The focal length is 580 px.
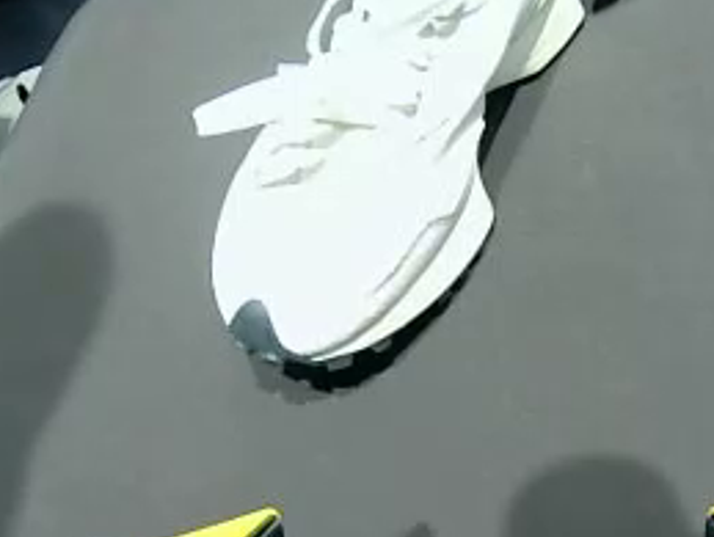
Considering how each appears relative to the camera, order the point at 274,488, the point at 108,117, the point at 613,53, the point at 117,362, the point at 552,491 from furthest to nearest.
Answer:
the point at 108,117 → the point at 613,53 → the point at 117,362 → the point at 274,488 → the point at 552,491

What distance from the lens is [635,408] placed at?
20.9cm

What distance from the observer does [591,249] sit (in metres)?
0.248

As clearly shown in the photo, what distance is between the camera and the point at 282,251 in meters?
0.225

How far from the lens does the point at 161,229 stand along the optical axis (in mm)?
305

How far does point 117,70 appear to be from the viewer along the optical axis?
1.288ft

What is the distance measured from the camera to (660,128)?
27.4 centimetres

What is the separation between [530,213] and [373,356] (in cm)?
9.9

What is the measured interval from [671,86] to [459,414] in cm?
22.2

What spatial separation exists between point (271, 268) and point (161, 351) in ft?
0.279

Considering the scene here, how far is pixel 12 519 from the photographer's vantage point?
0.799ft

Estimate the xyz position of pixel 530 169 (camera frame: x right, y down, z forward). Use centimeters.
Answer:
(8.3, -5.0, 27.5)

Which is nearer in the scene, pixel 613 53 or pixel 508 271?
pixel 508 271

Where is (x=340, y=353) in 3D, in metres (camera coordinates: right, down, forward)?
(-0.007, 0.031, 0.217)

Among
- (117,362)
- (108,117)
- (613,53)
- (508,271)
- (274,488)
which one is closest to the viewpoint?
(274,488)

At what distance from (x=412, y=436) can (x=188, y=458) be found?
0.326ft

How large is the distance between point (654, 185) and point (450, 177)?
0.113m

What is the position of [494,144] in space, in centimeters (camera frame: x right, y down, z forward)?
(6.8, -6.4, 28.7)

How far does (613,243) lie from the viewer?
247mm

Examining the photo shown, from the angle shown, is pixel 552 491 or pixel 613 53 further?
pixel 613 53

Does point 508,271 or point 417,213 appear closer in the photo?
point 417,213

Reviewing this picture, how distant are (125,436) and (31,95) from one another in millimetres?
314

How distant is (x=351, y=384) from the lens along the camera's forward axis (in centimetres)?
24.1
